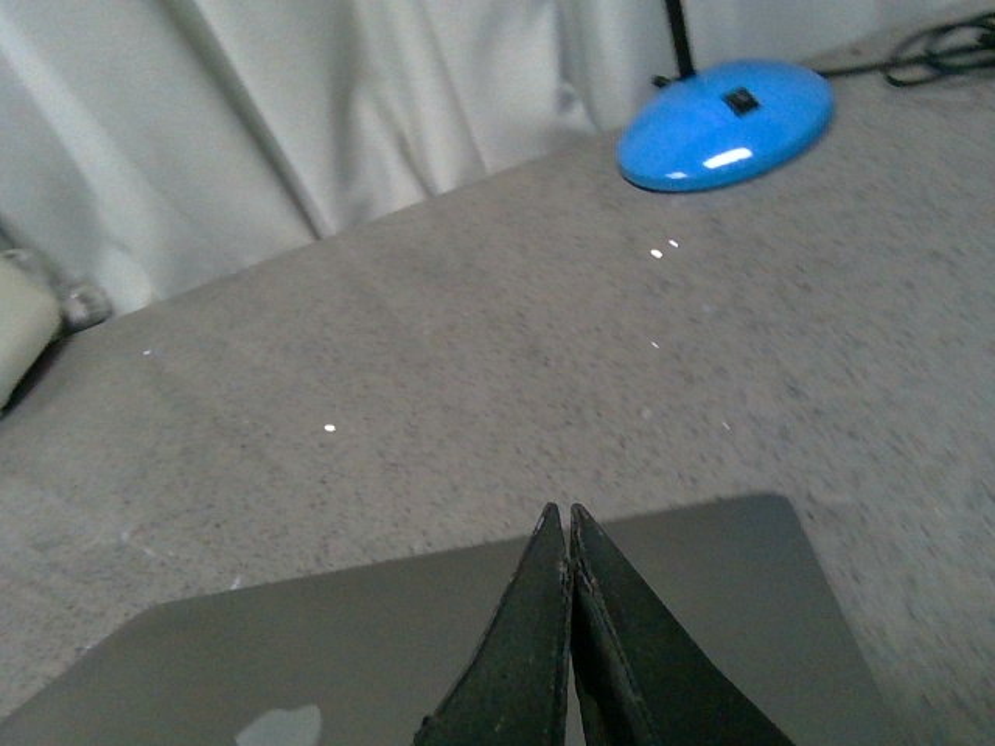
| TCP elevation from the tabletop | 0.128 metres. |
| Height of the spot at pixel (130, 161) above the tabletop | 0.131 metres. |
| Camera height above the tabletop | 0.210 metres. |
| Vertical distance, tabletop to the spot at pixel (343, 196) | 0.028 metres. |
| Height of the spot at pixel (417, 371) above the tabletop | 0.000 metres. |
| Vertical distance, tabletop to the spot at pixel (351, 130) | 0.071 metres. |
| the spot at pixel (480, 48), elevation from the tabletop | 0.095 metres. |
